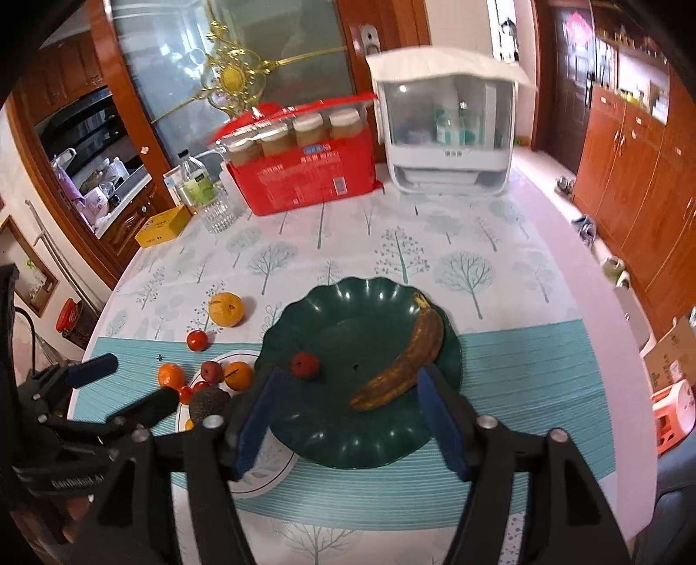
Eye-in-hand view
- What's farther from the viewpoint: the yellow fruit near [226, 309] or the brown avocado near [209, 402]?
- The yellow fruit
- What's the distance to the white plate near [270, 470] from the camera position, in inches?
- 9.8 in
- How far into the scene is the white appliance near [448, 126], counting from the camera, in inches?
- 15.2 in
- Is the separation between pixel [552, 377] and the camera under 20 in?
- Yes
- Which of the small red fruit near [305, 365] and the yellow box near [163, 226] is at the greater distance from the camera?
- The yellow box
